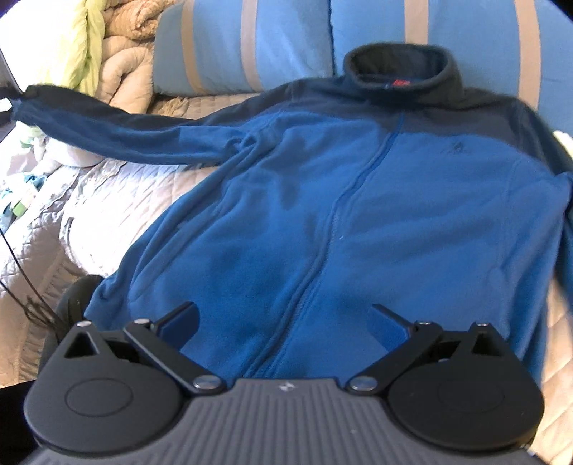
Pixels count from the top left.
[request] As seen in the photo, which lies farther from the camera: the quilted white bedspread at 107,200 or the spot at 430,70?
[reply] the quilted white bedspread at 107,200
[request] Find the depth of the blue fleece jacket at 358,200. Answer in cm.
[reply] 28.4 centimeters
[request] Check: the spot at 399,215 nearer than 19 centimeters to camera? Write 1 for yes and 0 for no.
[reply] 0
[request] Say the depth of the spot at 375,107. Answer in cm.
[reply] 40.4 centimeters
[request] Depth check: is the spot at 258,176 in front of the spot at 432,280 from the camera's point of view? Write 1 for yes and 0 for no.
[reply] 0
